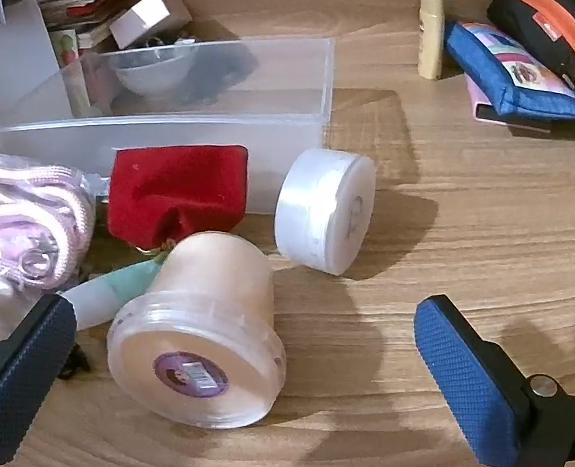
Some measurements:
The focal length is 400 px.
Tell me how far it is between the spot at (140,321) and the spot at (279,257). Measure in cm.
Approximately 12.0 cm.
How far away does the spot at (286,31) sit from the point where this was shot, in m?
Around 0.442 m.
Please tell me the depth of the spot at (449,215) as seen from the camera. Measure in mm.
Looks like 255 mm.
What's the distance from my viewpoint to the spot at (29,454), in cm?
Roughly 14.3 cm.
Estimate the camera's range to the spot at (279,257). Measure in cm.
The depth is 23.9 cm.
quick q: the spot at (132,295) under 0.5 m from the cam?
yep
